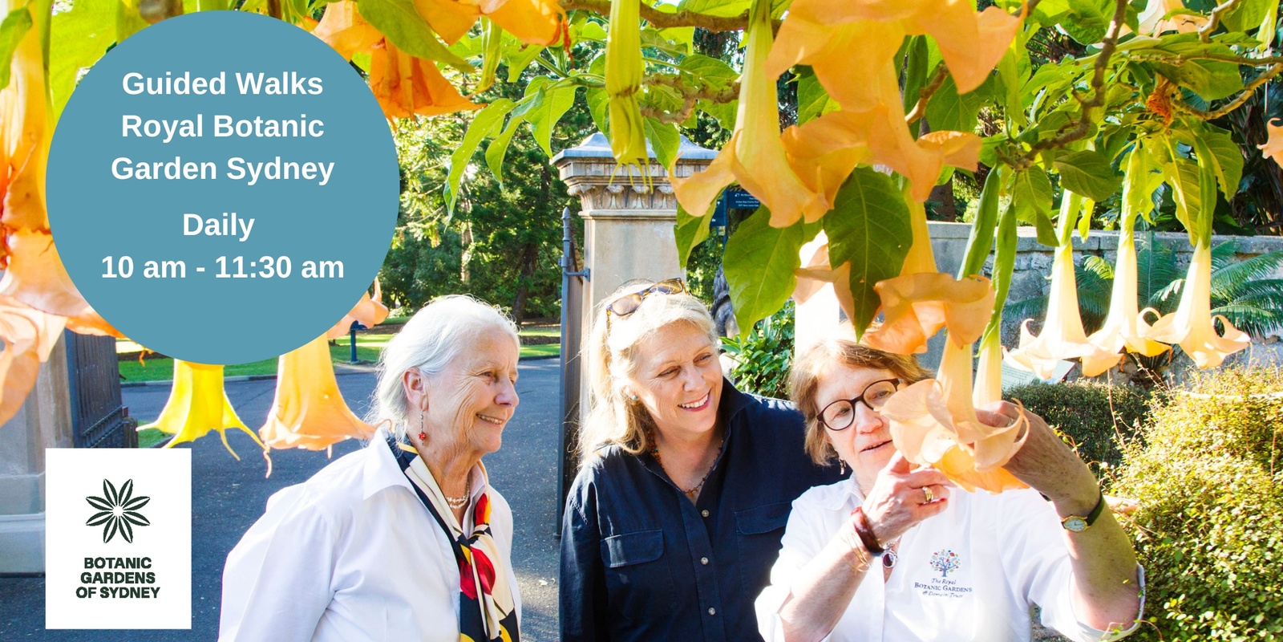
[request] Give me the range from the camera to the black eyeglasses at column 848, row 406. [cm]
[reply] approx. 150.3 cm
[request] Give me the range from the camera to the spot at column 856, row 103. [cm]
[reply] approx. 68.7 cm
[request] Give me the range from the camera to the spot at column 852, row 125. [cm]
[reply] approx. 69.0 cm
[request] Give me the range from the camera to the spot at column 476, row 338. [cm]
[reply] approx. 164.3 cm
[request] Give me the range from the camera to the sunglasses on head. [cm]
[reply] approx. 178.5 cm
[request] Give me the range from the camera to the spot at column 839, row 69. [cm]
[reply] approx. 68.6 cm
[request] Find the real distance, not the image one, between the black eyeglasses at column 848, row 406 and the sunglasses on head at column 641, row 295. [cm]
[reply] approx. 44.5 cm
